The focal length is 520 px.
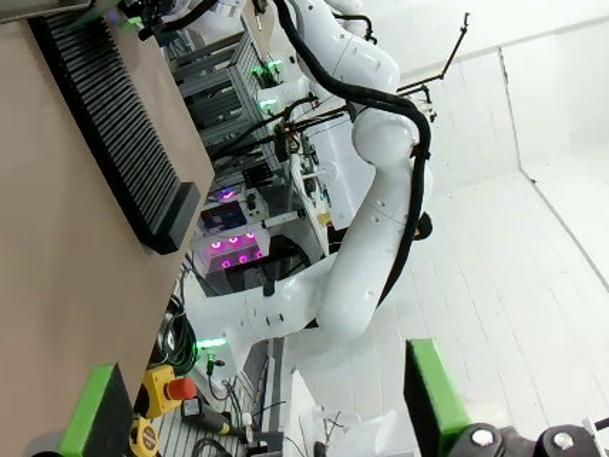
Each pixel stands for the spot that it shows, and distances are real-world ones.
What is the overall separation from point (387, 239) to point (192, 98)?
2.03 m

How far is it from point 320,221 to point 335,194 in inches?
6.81

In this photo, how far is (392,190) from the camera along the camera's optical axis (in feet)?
2.91

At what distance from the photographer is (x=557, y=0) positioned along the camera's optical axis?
3.81 meters

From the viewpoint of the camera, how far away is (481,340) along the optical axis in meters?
3.44

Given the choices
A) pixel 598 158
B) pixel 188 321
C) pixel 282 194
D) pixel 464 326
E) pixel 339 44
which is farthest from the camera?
pixel 598 158

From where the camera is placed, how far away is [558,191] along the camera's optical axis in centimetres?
428.9

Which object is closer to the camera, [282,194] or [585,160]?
[282,194]

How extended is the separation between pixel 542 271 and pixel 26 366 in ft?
12.76

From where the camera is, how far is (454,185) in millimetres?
4843

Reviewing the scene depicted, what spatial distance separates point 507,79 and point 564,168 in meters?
1.04

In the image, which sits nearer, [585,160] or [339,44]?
[339,44]

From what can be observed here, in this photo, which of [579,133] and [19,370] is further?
[579,133]

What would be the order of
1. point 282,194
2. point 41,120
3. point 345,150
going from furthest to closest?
1. point 282,194
2. point 345,150
3. point 41,120

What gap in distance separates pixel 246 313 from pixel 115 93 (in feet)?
1.69

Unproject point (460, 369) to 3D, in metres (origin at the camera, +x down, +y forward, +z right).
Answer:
(0.953, 3.330, 1.072)

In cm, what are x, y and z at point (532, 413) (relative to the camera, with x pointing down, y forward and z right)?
(113.6, 285.4, 143.3)

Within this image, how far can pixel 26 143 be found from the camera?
1.635 ft

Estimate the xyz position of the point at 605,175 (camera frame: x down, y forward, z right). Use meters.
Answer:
(-0.461, 4.188, 2.782)

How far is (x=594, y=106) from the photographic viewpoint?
171.05 inches

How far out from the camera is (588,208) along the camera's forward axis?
13.070 ft

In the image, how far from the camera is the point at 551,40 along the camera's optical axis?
4012 millimetres

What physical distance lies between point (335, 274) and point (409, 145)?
29.5 cm
